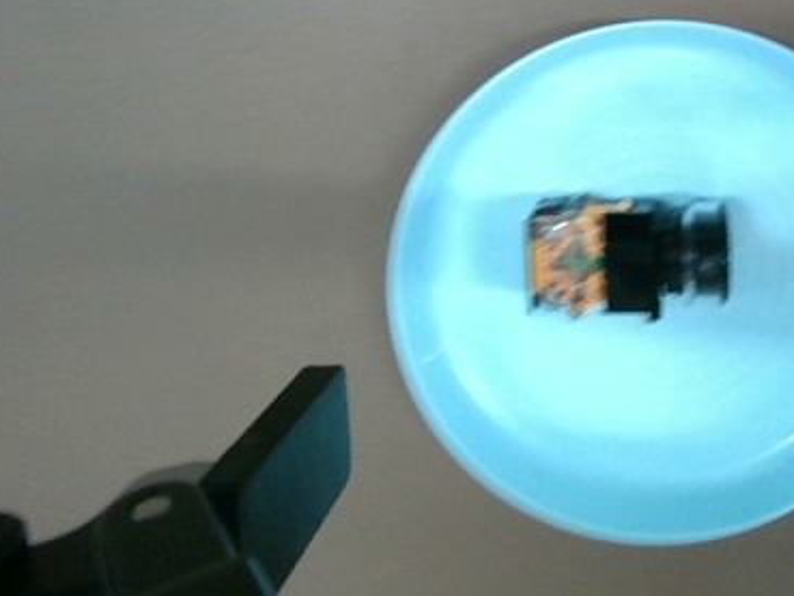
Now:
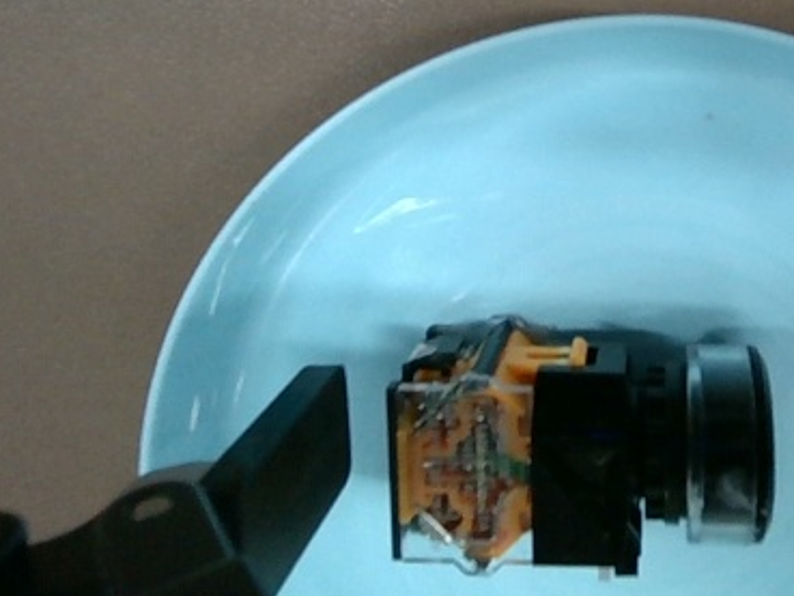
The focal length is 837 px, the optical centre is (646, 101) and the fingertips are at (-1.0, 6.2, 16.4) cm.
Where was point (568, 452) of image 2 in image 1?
[624, 251]
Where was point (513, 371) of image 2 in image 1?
[591, 213]
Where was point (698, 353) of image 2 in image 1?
[690, 207]
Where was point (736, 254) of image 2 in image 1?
[712, 155]
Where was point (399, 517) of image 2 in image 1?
[530, 291]
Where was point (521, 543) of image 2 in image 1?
[599, 307]
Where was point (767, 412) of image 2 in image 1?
[728, 236]
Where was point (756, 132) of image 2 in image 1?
[721, 85]
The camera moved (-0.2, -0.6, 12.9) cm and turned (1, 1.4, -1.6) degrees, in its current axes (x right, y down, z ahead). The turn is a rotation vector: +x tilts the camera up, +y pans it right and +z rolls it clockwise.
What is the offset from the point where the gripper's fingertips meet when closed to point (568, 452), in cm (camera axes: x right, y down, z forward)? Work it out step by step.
Match in image 1: (624, 251)
Lens distortion: small
Without the rotation = (624, 251) rotated by (-1, -1.4, 1.6) degrees = (599, 265)
Shift in y = 265 - 452 = -187 px
Pixels from centre = 265 - 101 = 164 px
Depth = (focal length × move down - pixels from centre × move ahead) / shift = (837 × (-0.6) - 164 × 12.9) / (-187) = (-502.2 - 2115.6) / (-187) = -2617.8 / (-187) = 14.0 cm
Right of the camera = (x - centre x) × depth / focal length = (568 - 646) × 14.0 / 837 = -1.3 cm
Down from the camera = (y - centre y) × depth / focal length = (452 - 101) × 14.0 / 837 = 5.9 cm
From the fingertips = (right, down, depth) - fingertips = (-1.3, 5.9, 14.0) - (-1.0, 6.2, 16.4) = (-0.3, -0.3, -2.4) cm
Between the fingers? yes
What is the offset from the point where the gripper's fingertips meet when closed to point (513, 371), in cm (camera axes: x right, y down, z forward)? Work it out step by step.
Match in image 1: (591, 213)
Lens distortion: small
Without the rotation = (591, 213) rotated by (-1, -1.4, 1.6) degrees = (567, 226)
Shift in y = 226 - 371 = -145 px
Pixels from centre = 226 - 101 = 125 px
Depth = (focal length × move down - pixels from centre × move ahead) / shift = (837 × (-0.6) - 125 × 12.9) / (-145) = (-502.2 - 1612.5) / (-145) = -2114.7 / (-145) = 14.6 cm
Right of the camera = (x - centre x) × depth / focal length = (513 - 646) × 14.6 / 837 = -2.3 cm
Down from the camera = (y - centre y) × depth / focal length = (371 - 101) × 14.6 / 837 = 4.7 cm
From the fingertips = (right, down, depth) - fingertips = (-2.3, 4.7, 14.6) - (-1.0, 6.2, 16.4) = (-1.3, -1.5, -1.8) cm
Between the fingers? maybe
